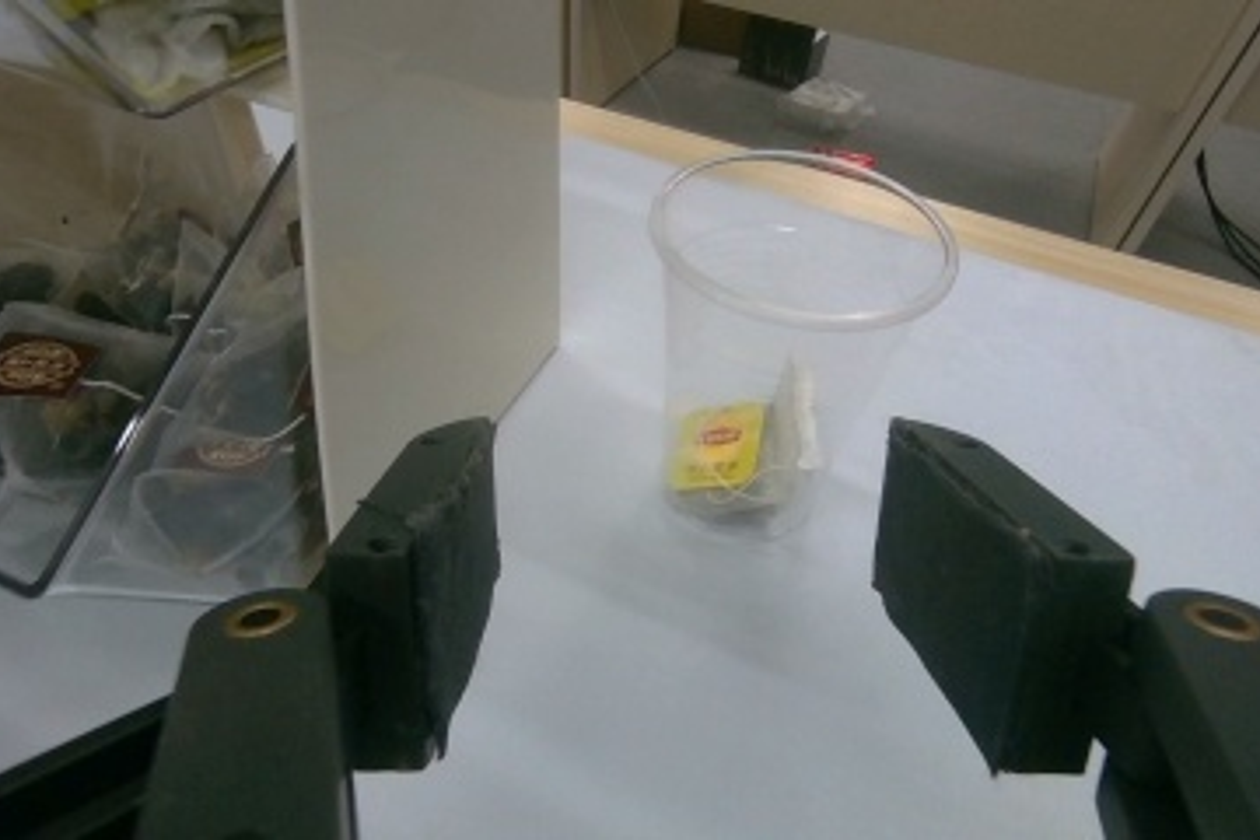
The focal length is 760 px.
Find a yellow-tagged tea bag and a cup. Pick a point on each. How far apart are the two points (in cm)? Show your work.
Yellow-tagged tea bag: at (715, 463), depth ≈ 20.7 cm
Cup: at (806, 253), depth ≈ 20.4 cm
Difference across the image ≈ 6.2 cm
Depth difference = 20.7 - 20.4 = 0.3 cm
Total distance = sqrt(difference across the image^2 + depth difference^2) = sqrt(6.2^2 + 0.3^2) = 6.2 cm
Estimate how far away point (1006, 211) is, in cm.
158.8
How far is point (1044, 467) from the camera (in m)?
0.25
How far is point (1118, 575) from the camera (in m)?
0.07
